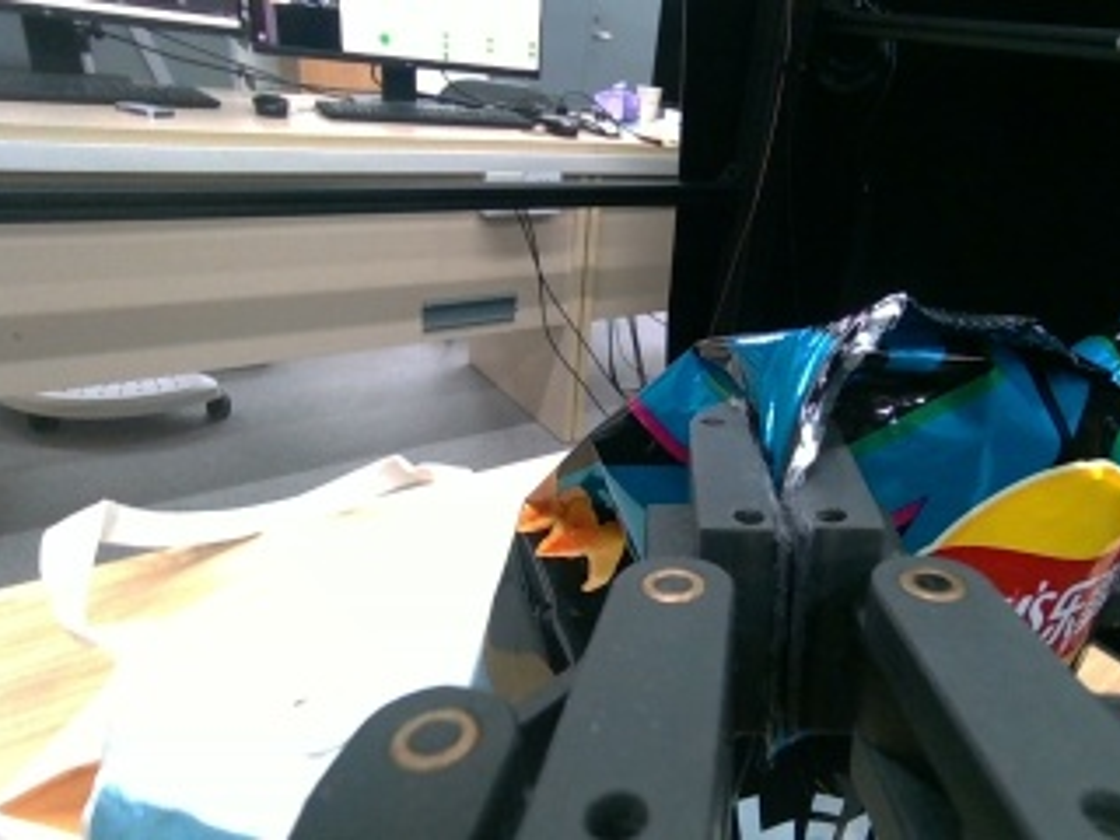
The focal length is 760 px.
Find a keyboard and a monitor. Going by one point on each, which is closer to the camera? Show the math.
Keyboard: at (1, 85), depth ≈ 123.1 cm
Monitor: at (316, 36), depth ≈ 149.4 cm
Compare the depths: 123.1 < 149.4
Closer: keyboard
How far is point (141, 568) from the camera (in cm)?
49.2
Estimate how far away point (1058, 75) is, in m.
1.20
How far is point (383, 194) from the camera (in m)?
1.09
